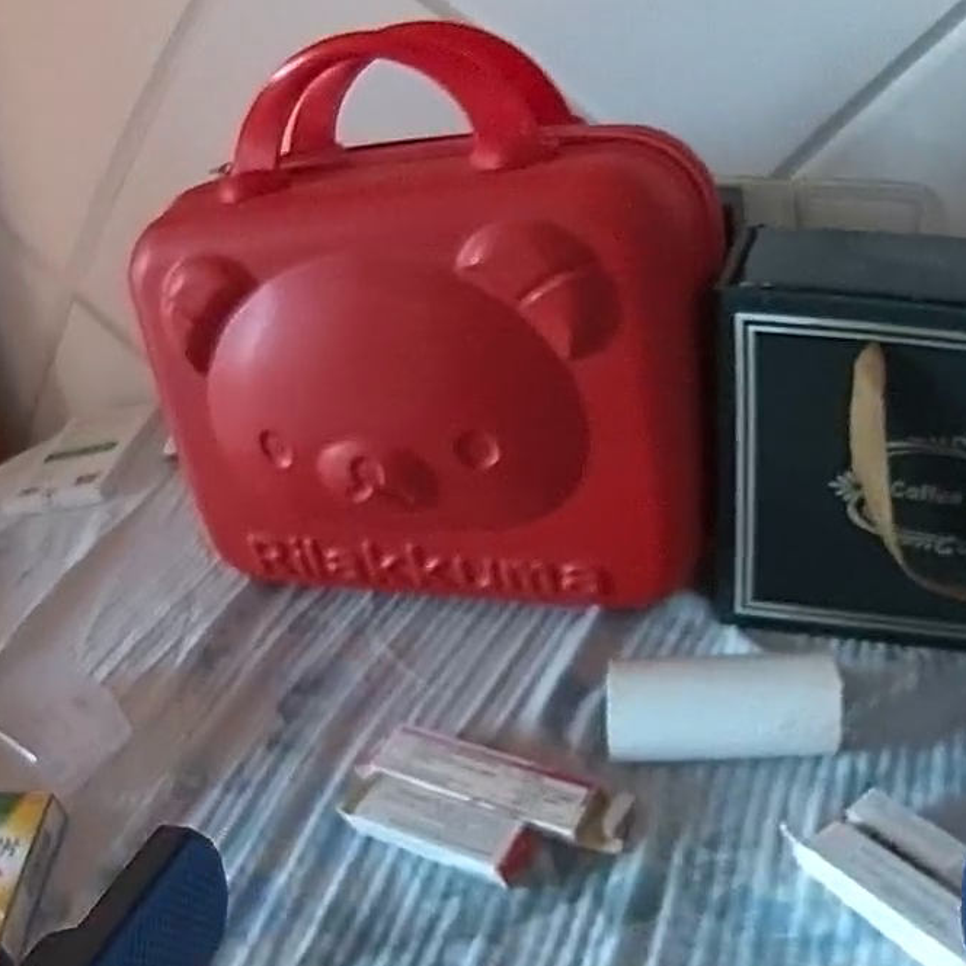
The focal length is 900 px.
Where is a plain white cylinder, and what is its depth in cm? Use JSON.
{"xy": [688, 706], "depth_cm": 36.3}
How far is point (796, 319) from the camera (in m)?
0.349
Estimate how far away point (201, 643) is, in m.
0.474
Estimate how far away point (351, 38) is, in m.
0.328
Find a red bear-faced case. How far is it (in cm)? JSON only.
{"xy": [422, 364], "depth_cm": 36.6}
